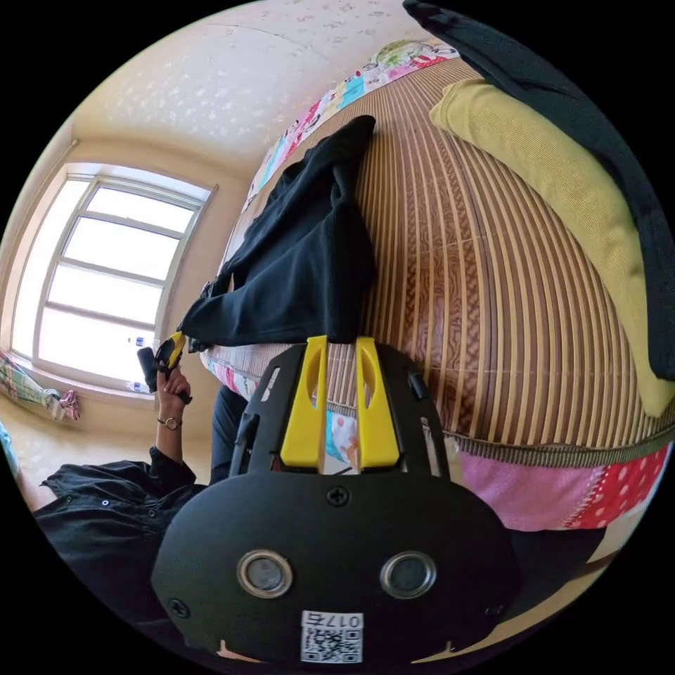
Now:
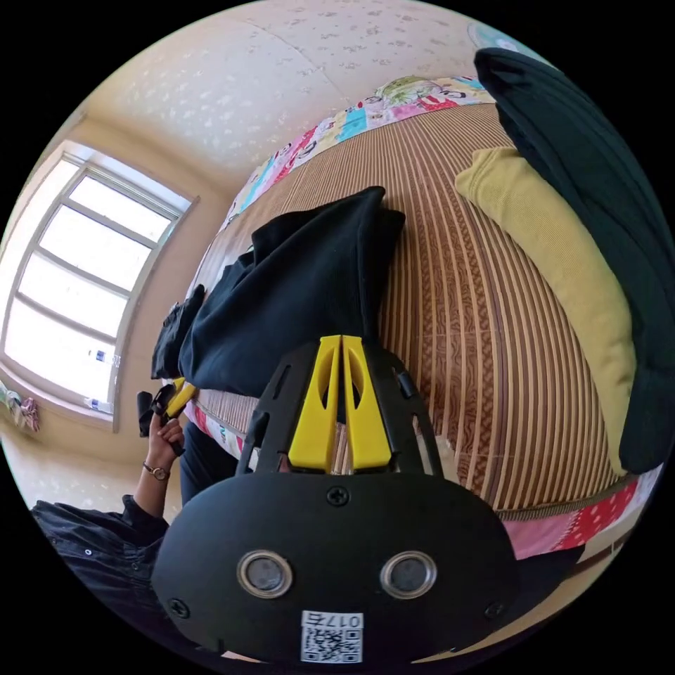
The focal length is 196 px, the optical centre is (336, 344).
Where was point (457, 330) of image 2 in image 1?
[439, 245]
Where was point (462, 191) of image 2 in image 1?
[438, 124]
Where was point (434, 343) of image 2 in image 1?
[418, 261]
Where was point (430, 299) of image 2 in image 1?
[414, 223]
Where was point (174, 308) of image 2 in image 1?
[205, 287]
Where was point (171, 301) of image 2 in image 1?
[203, 282]
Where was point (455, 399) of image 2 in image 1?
[438, 310]
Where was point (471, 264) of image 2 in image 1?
[452, 184]
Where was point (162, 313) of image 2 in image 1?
[195, 294]
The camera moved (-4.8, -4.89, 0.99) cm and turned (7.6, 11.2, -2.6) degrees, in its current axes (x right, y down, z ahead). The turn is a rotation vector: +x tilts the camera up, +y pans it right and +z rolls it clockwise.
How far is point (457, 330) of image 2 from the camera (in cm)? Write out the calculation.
In image 1: (439, 245)
Lens distortion: too large to triangulate
Estimated depth ~ 15.8 cm
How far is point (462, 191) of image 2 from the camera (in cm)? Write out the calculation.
In image 1: (438, 124)
Lens distortion: too large to triangulate
Estimated depth ~ 16.5 cm
